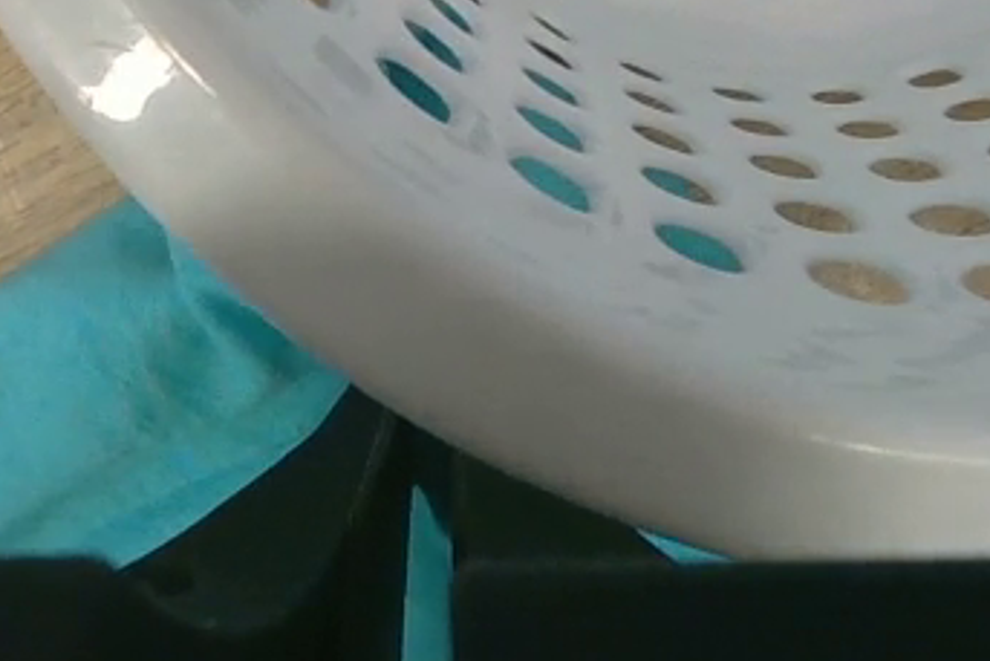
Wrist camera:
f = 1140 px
(1) How far would my fingertips travel in a straight line to get to the basket at <748, 4> (centimetres)?
Solution: 6.1
